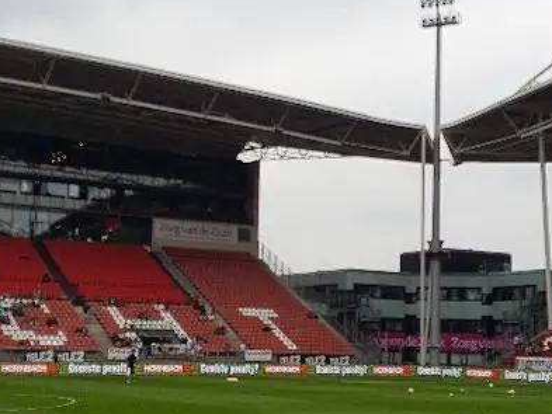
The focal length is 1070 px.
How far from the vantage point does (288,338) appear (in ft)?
203

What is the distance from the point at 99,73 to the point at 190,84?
455 cm

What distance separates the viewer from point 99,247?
6722 centimetres

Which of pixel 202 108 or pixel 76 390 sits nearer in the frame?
pixel 76 390

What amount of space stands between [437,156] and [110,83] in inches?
665

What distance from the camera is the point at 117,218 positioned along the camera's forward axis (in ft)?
226

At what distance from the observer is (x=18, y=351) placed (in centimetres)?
5306

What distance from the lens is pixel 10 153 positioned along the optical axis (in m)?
65.5

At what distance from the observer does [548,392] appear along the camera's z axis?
38339 millimetres

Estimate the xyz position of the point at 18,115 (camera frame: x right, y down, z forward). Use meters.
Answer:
(-14.78, -5.25, 62.67)

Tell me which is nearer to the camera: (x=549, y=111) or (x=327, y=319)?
(x=549, y=111)

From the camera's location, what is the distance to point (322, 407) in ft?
92.5

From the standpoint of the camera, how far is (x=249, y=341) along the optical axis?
60.7 meters

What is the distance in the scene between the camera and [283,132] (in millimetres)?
60308

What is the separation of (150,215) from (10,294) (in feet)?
44.7

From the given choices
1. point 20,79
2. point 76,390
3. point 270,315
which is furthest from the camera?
point 270,315

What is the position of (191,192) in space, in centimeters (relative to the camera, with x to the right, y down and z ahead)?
(-554, -92, 7119)

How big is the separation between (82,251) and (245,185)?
13.0 meters

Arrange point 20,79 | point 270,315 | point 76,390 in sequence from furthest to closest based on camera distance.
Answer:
point 270,315
point 20,79
point 76,390

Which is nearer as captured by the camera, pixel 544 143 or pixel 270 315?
pixel 544 143

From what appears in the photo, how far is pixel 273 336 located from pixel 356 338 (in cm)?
1702

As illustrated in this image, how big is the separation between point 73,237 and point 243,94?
17.7 m

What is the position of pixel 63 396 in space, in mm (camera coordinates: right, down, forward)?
(-6077, 5453, 31044)
